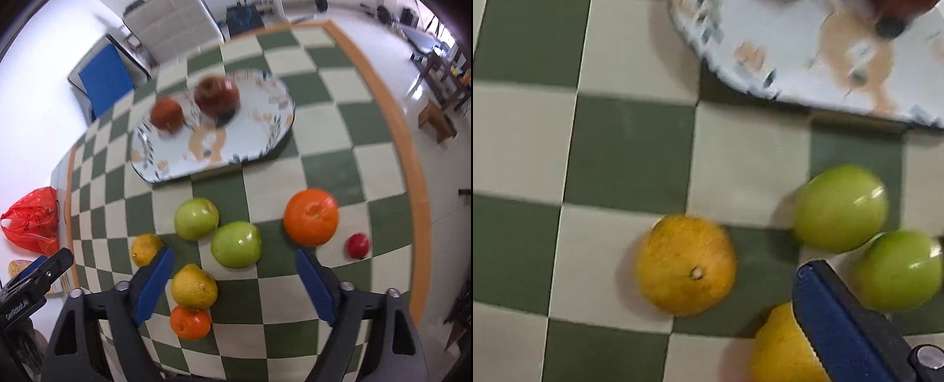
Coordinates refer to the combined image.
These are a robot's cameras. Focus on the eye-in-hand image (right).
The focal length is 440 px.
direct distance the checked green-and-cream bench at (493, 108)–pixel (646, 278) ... 154 mm
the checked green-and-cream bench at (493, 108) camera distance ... 263 mm
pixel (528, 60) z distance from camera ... 268 mm
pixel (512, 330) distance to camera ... 257 mm
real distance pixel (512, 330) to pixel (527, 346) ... 15 mm
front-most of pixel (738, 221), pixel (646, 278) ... pixel (646, 278)
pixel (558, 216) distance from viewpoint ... 266 mm
